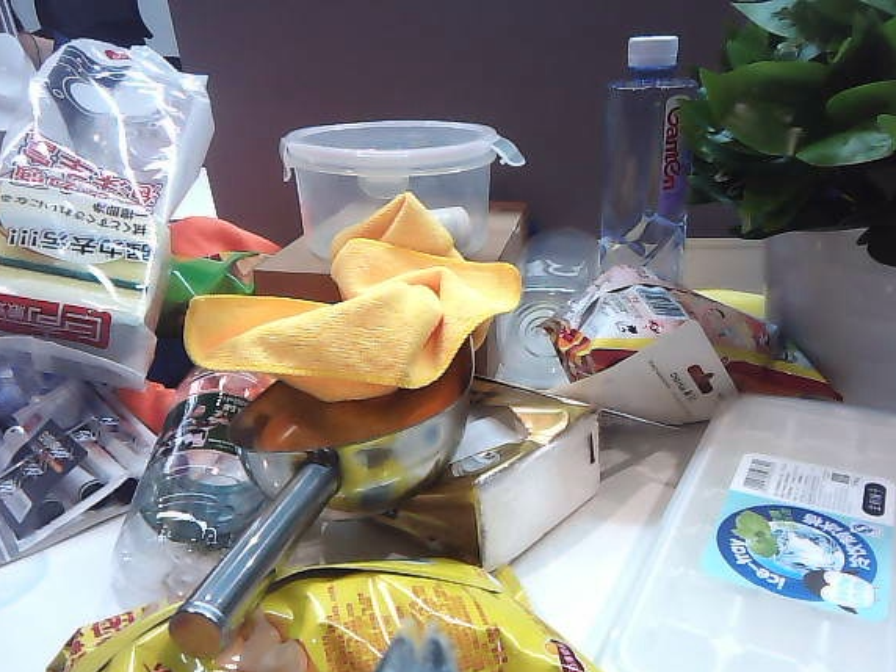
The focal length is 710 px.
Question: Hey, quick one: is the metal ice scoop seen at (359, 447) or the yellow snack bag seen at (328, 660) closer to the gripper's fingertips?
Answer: yellow snack bag

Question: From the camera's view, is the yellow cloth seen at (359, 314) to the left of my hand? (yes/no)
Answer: Yes

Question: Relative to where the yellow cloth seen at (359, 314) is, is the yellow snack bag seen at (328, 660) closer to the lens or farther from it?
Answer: closer

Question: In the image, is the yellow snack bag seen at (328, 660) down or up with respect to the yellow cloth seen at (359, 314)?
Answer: down

